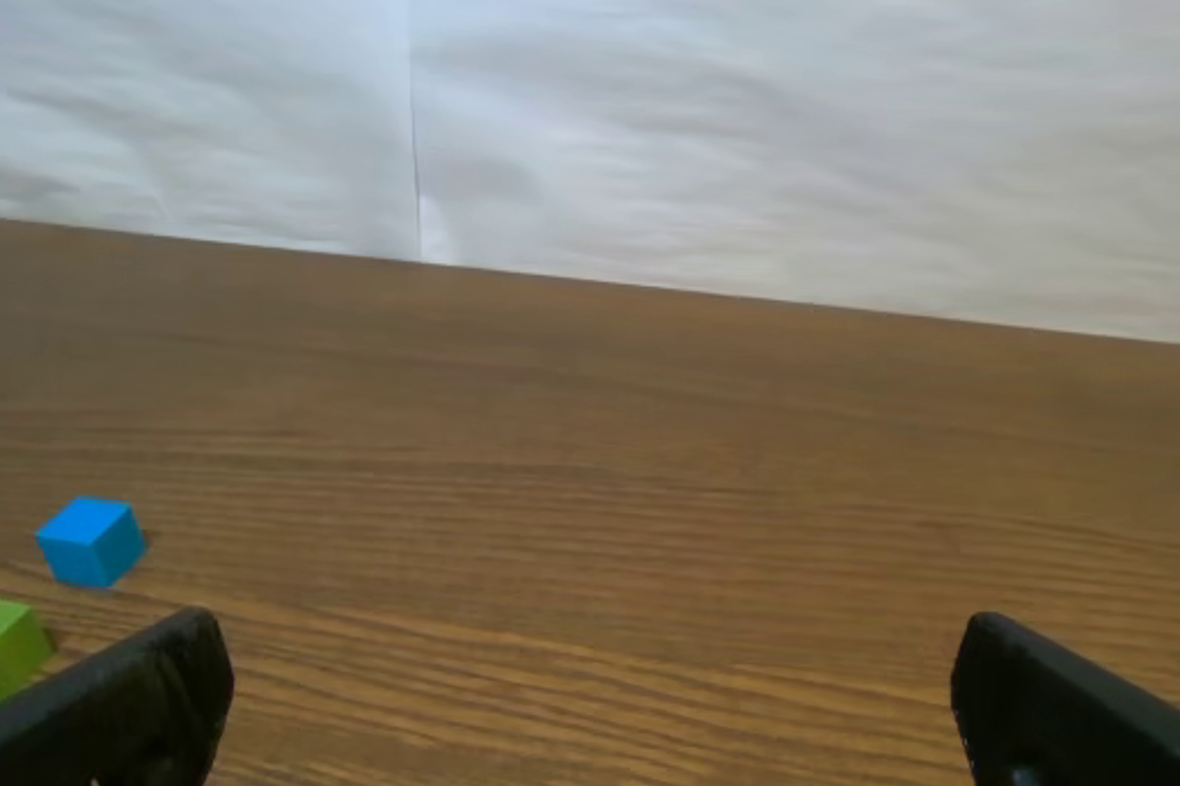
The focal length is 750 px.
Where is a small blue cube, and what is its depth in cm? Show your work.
Pixel: (92, 539)
Opposite edges: (64, 511), (120, 574)
Apparent size = √((120 − 64)² + (574 − 511)²) = 84 px
Real size ≈ 3.7 cm
Distance = focal length × real size ÷ apparent size = 750 × 3.7 ÷ 84 = 33.0 cm
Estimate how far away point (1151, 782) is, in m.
0.06
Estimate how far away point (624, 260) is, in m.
0.63
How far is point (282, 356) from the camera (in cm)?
50.3
